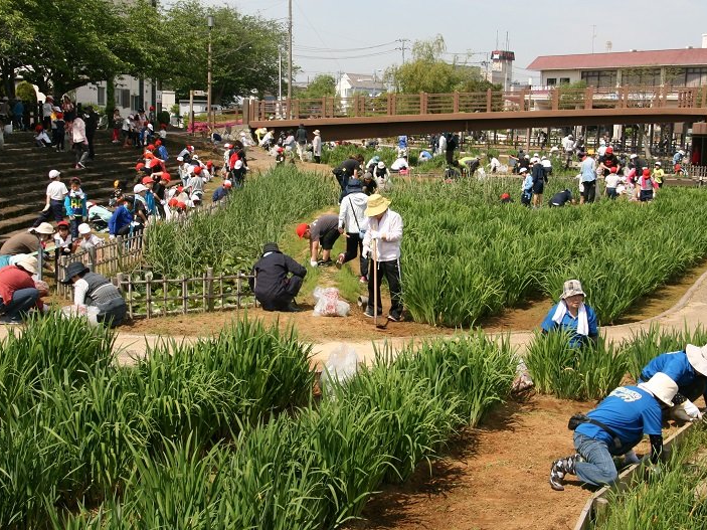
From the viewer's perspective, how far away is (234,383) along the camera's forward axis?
20.7ft

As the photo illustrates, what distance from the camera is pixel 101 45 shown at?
85.8ft

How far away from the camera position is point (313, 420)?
5.38 metres

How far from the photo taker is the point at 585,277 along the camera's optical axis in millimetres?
10549

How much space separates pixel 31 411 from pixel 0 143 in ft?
55.6

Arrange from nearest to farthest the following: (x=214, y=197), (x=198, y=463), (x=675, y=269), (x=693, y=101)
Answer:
(x=198, y=463) → (x=675, y=269) → (x=214, y=197) → (x=693, y=101)

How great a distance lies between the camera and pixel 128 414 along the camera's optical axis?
5625 millimetres

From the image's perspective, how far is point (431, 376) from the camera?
21.6 ft

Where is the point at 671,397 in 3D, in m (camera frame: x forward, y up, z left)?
(5.90, -0.81, -1.93)

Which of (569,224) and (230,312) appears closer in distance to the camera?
(230,312)

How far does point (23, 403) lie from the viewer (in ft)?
19.8

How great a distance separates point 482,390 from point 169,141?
90.6 feet

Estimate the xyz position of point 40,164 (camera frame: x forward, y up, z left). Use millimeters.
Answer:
(21899, 2302, 7157)

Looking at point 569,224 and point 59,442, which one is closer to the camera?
point 59,442

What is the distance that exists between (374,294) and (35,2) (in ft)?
53.2

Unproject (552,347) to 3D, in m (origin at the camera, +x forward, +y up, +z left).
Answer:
(7.48, -0.64, -1.54)

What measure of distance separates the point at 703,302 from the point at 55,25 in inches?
710

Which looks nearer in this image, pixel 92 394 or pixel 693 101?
pixel 92 394

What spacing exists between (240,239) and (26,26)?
9253mm

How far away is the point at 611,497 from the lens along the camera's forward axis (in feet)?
17.0

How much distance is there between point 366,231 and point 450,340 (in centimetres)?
407

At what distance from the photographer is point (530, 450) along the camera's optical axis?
6.64 metres

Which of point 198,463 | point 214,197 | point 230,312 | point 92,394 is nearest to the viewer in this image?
point 198,463
